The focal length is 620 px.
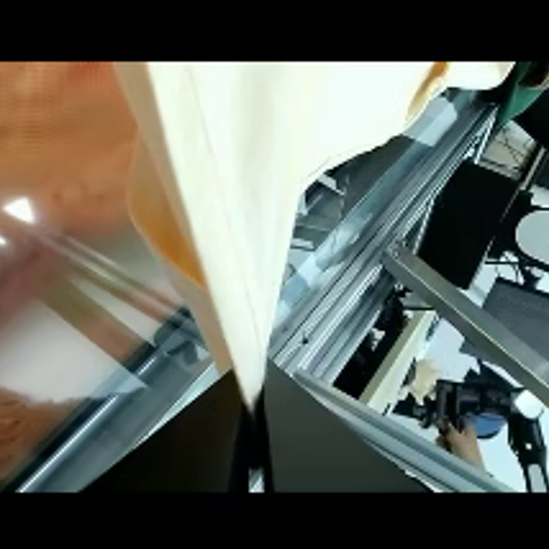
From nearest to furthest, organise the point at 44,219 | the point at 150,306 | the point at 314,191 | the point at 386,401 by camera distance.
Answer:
1. the point at 44,219
2. the point at 150,306
3. the point at 314,191
4. the point at 386,401

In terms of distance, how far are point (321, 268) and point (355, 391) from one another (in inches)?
16.69

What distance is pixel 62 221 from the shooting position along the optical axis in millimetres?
222

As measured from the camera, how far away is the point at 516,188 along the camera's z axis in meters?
0.681

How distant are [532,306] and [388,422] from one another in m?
1.371

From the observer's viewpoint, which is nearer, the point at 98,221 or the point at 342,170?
the point at 98,221

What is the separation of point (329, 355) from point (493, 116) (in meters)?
0.411

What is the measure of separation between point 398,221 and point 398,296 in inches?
6.52

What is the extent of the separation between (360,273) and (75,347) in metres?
0.342

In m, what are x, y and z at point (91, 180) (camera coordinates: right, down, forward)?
(-0.067, -0.034, 0.224)

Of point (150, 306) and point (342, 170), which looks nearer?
point (150, 306)

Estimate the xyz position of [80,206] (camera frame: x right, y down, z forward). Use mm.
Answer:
(-72, -25, 226)

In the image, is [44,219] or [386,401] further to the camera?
[386,401]

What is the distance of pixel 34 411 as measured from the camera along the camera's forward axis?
0.259m

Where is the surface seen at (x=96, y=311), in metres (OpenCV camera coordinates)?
(-0.078, 0.016, 0.266)

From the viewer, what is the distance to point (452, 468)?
0.432 meters

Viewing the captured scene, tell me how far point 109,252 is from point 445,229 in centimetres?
53.1

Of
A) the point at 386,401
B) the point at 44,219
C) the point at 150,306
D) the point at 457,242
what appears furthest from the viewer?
the point at 386,401

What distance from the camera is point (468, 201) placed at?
691 millimetres

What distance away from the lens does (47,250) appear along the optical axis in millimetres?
222

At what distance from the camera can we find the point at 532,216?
2.200ft

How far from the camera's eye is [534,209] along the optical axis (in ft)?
2.204

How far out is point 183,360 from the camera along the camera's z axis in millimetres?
339
